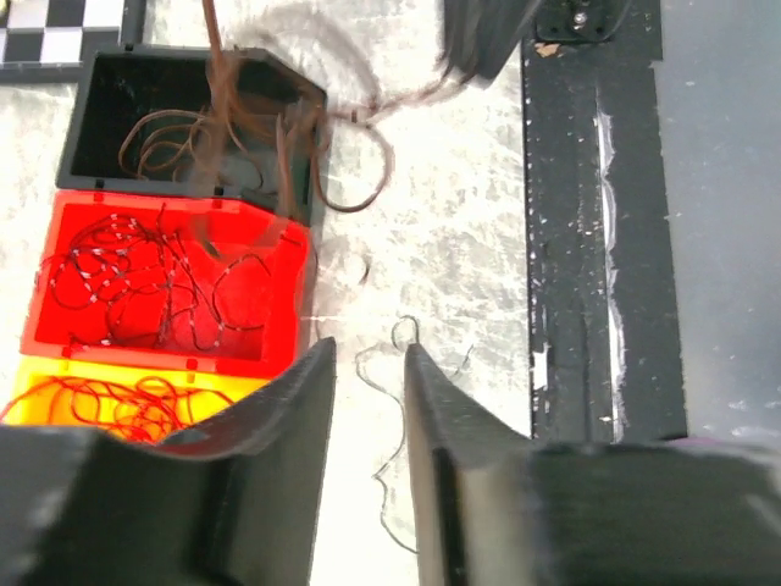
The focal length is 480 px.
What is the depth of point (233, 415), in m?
0.088
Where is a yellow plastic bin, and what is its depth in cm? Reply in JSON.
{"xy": [46, 399], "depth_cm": 33.1}
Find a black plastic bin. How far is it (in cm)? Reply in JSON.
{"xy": [131, 82], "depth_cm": 39.4}
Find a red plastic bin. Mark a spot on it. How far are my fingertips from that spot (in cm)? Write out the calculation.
Where the fingertips would meet: pixel (369, 352), depth ≈ 14.9 cm
Red plastic bin: pixel (139, 289), depth ≈ 40.3 cm
Forward = object depth - fingertip depth = 40.3 - 14.9 = 25.4 cm
Right of the fingertips ≈ -20.5 cm
Down from the fingertips ≈ -2.3 cm
Distance = √(forward² + right² + down²) = √(25.4² + (-20.5)² + (-2.3)²) = 32.7 cm
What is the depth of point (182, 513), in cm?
4.7
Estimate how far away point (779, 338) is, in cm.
37.8
